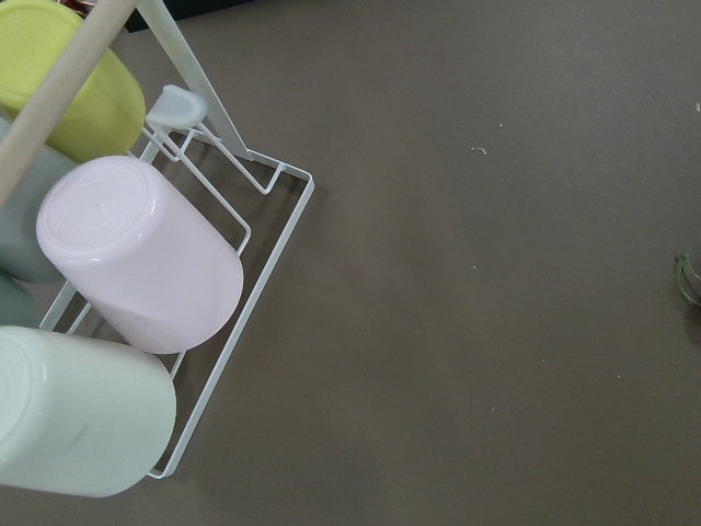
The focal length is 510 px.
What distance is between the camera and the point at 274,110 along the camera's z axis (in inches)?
16.02

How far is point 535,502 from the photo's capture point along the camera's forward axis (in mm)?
311

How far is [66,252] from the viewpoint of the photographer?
202mm

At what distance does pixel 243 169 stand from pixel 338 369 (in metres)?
0.146

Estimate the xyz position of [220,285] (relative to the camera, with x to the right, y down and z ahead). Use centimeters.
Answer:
(-6.6, 1.0, 25.7)

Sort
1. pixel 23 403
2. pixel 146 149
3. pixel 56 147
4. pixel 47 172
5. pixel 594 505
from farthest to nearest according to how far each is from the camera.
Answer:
pixel 146 149 → pixel 594 505 → pixel 56 147 → pixel 47 172 → pixel 23 403

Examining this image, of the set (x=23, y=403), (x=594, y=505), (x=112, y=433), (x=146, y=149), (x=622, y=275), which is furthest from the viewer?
(x=146, y=149)

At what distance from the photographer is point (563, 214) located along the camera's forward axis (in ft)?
1.195

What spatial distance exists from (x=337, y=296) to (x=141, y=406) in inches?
6.16

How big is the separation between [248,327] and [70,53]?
0.653ft

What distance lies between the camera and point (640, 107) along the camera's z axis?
1.261 ft

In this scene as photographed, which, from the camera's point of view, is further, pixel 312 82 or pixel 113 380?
pixel 312 82

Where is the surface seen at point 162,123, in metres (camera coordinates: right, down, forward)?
(-0.083, -0.063, 0.224)

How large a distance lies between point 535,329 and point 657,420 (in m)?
0.091

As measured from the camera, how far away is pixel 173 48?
276 mm

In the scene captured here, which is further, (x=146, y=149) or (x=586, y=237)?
(x=146, y=149)

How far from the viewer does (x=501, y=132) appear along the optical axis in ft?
1.269

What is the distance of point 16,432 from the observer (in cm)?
18.4

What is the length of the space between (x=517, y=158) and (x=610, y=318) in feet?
0.431

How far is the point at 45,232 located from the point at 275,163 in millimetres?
197

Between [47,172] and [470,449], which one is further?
[470,449]

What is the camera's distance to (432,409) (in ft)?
1.087

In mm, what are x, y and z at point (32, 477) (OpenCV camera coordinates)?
(-124, 82, 198)
